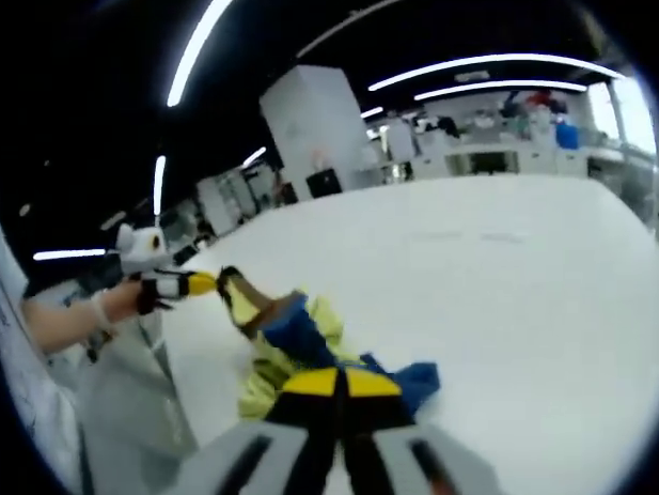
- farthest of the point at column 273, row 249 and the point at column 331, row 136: The point at column 331, row 136.
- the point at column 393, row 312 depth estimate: 1 foot.
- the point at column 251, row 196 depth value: 19 feet.
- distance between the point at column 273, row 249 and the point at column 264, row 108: 11 feet.
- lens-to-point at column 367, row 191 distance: 4 feet.
